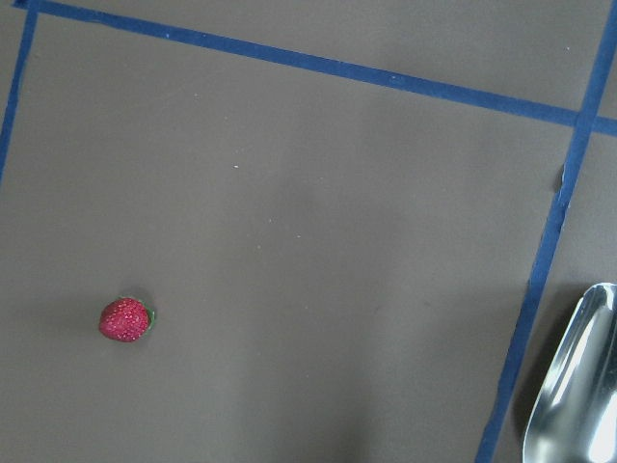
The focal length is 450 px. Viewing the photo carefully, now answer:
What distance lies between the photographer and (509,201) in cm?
28.6

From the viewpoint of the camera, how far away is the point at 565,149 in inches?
11.01

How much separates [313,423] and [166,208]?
0.18m

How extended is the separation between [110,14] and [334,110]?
18.2 centimetres

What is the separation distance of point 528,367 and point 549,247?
79 mm

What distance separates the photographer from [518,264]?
28.6 cm

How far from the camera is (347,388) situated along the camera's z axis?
0.31m

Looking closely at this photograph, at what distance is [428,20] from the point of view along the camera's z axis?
291 millimetres

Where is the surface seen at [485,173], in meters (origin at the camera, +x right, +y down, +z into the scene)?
(0.113, -0.037, 0.288)

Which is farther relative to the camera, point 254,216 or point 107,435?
point 107,435

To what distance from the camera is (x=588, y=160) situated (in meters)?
0.28

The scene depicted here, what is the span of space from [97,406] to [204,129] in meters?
0.22

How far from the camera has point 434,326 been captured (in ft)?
0.97

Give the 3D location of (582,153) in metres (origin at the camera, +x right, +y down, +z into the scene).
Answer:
(0.171, -0.048, 0.278)

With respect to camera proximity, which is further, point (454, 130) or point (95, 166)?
point (95, 166)

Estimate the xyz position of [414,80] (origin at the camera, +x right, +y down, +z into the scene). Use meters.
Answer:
(0.069, -0.098, 0.293)

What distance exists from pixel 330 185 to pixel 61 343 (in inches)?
9.40

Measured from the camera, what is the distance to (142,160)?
0.33 metres

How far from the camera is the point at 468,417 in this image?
11.58 inches

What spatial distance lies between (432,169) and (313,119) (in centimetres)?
8.6

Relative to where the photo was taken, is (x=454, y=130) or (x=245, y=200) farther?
(x=245, y=200)
